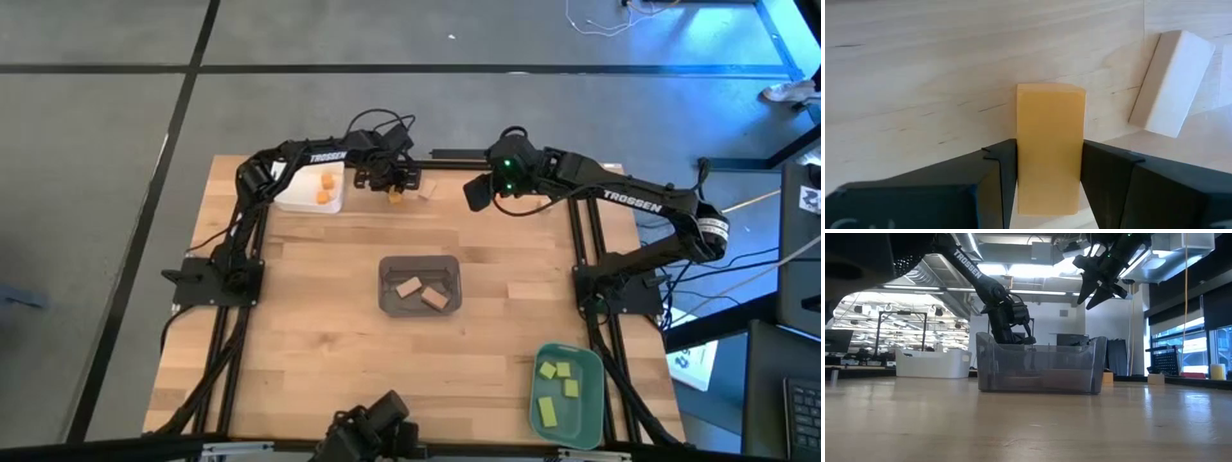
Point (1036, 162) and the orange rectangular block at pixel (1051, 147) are 0.009 m apart.
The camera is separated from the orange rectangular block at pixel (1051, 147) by 0.089 m.
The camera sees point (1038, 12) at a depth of 0.095 m.
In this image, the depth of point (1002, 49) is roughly 0.096 m.
